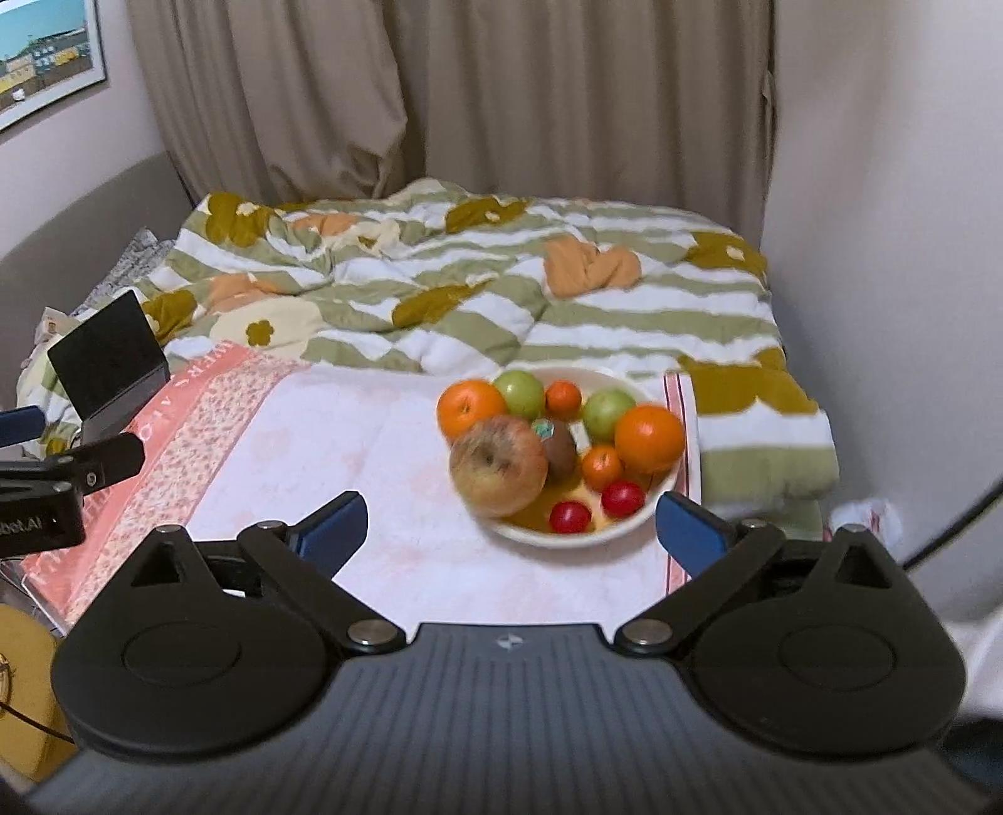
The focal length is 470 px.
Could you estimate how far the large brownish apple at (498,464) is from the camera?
32.0 cm.

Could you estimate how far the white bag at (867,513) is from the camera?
58.4 cm.

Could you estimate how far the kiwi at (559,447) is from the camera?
38.1 cm.

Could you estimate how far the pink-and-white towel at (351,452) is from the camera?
44.6 cm.

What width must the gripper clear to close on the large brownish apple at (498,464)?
My estimate is 7.0 cm.

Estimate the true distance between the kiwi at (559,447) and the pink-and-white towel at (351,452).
Looks like 20.8 cm.

